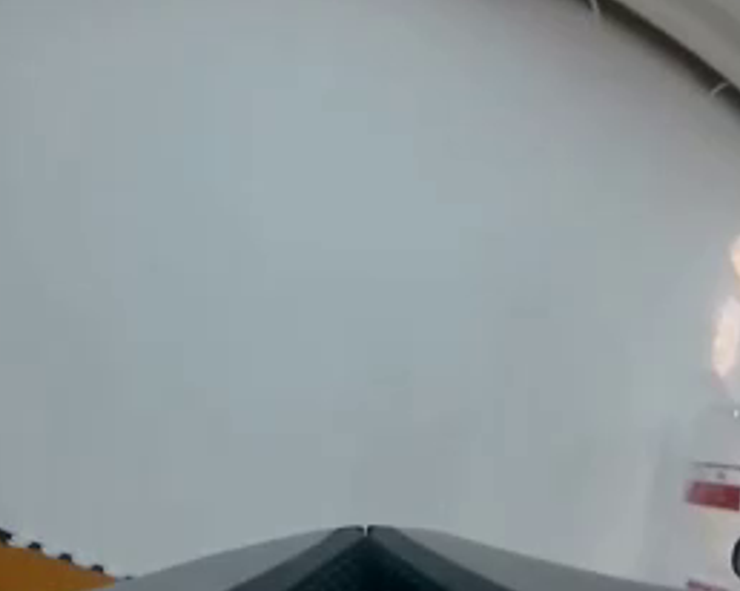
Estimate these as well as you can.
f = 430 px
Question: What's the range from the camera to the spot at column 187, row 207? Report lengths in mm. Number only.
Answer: 899

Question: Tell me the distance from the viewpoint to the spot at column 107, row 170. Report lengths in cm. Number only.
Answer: 87.9

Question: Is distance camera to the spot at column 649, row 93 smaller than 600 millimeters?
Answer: no

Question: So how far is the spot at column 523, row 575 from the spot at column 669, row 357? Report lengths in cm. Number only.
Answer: 133.0

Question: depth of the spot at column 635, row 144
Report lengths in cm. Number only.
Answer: 127.6

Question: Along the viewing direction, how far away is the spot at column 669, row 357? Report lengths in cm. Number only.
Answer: 109.6

